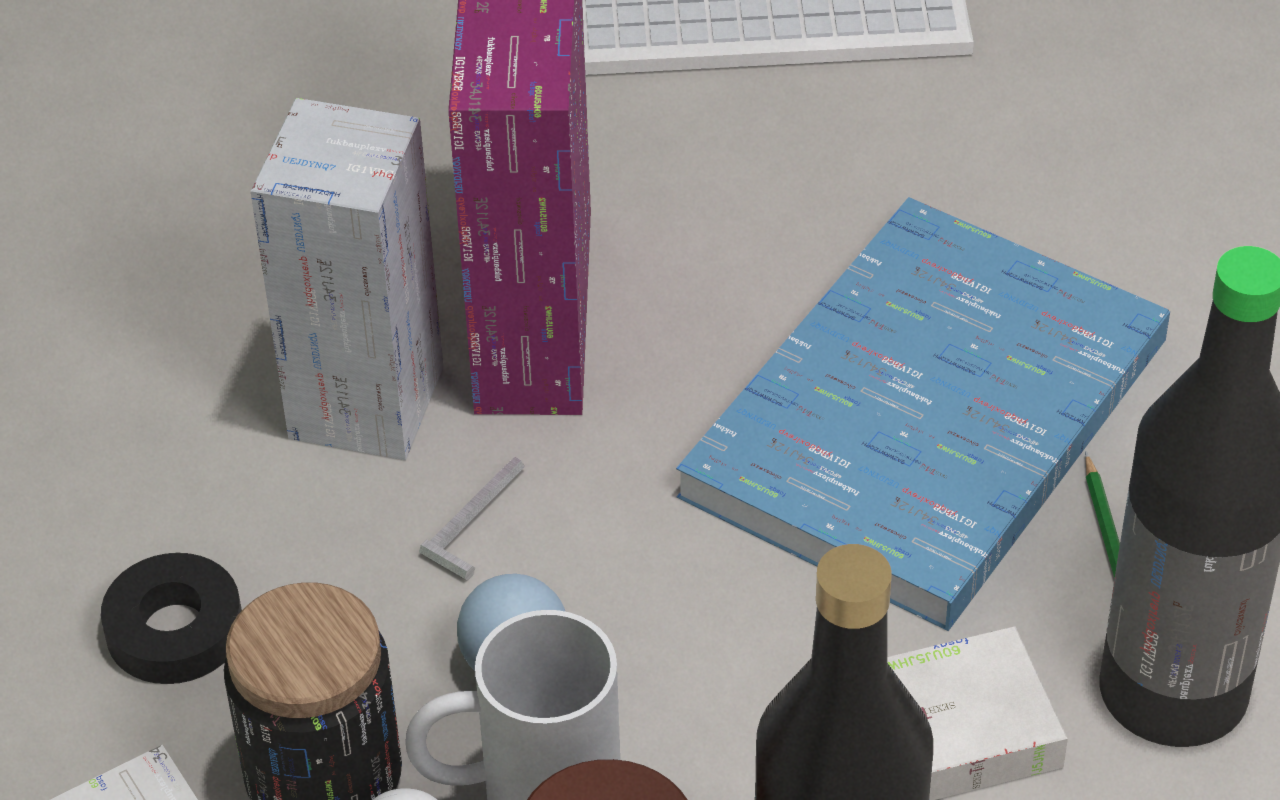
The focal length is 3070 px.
the pencil seen at (1102,512) depth from viewpoint - 163 cm.
viewer distance to the hex key seen at (464,518) - 164 cm.
the spot at (910,522) z-depth - 161 cm.
deeper of the spot at (553,593) and the spot at (755,1) - The spot at (755,1).
the pencil seen at (1102,512) distance from the box seen at (350,276) - 42 cm.
est. distance the hex key seen at (464,518) to the spot at (755,1) - 44 cm.
est. distance the spot at (474,504) to the spot at (1121,598) - 36 cm.
the box seen at (350,276) depth (from camera) - 157 cm.
